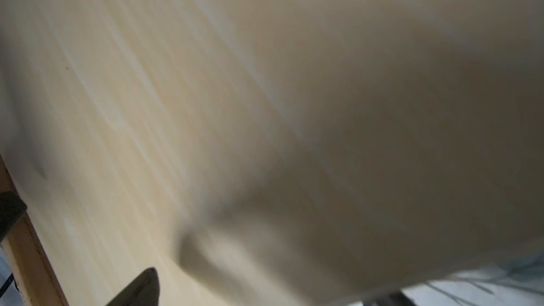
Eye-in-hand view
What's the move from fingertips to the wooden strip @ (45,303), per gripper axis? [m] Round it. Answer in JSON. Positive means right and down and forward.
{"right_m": -0.18, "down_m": 0.10, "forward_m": 0.05}
